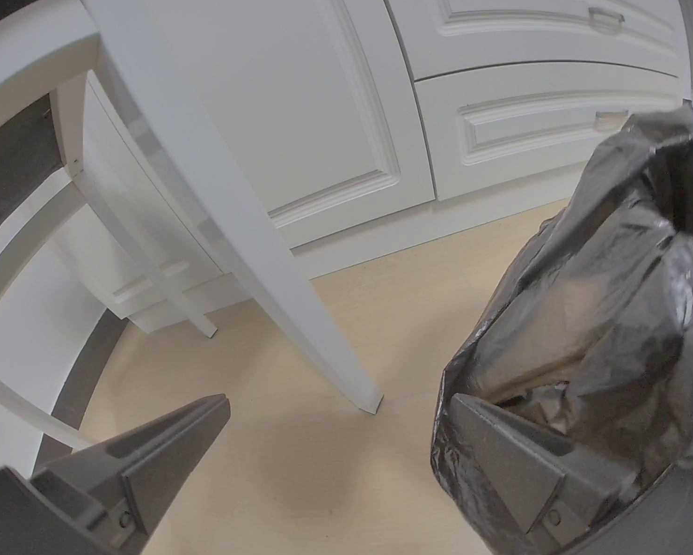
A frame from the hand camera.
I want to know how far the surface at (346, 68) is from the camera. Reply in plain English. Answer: About 23.8 cm from the camera.
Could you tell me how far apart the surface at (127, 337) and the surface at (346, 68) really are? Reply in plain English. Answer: My estimate is 91.0 cm.
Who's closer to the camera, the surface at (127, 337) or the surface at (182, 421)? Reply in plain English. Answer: The surface at (182, 421) is closer.
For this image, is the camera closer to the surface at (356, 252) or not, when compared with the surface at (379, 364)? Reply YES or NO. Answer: NO
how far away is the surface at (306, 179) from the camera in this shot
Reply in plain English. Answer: 33.1 cm from the camera.
